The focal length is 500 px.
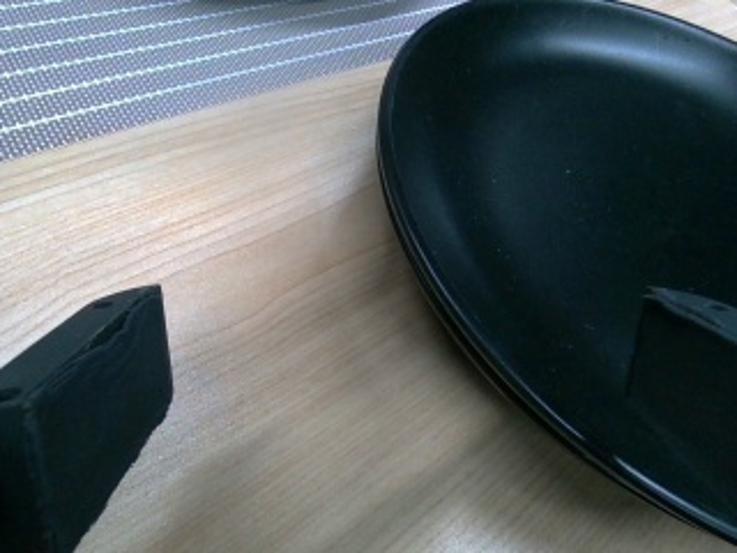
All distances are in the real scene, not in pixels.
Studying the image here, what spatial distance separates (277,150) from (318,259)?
47 mm

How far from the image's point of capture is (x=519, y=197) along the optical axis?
0.552ft

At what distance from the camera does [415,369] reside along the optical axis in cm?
14.1

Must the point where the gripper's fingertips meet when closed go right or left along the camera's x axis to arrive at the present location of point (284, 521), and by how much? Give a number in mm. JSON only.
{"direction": "left", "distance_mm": 25}

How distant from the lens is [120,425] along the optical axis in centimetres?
7.4

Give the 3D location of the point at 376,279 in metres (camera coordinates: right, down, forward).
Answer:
(0.002, 0.001, 0.155)

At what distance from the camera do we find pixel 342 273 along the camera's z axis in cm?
15.3

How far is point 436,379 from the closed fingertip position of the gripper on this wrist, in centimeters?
3.7

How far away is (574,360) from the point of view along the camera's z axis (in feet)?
0.423

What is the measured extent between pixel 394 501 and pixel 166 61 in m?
0.172

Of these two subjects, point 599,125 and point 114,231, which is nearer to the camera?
point 114,231

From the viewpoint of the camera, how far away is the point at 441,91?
168mm

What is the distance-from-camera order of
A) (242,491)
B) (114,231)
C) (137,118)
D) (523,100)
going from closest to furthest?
1. (242,491)
2. (114,231)
3. (137,118)
4. (523,100)

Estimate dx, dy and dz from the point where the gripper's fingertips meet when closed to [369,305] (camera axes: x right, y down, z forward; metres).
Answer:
(-0.005, 0.001, 0.035)

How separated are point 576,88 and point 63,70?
0.194 meters

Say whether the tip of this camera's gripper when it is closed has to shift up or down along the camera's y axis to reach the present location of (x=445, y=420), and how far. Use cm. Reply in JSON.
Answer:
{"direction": "down", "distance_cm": 3.1}

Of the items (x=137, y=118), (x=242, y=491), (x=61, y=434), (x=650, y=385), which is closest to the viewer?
(x=61, y=434)

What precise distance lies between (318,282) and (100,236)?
64mm

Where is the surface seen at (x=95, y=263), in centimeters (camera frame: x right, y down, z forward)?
(-7.6, -0.3, 13.5)

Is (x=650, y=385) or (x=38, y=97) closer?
(x=650, y=385)

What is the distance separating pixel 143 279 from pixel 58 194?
0.040 metres

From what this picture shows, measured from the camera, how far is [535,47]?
20.1cm

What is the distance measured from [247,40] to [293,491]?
174mm

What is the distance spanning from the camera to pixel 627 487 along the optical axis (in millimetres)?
97

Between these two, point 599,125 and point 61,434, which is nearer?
point 61,434

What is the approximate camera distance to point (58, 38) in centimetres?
17.9

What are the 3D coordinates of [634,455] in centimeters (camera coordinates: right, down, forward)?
(5.0, 3.4, 9.5)
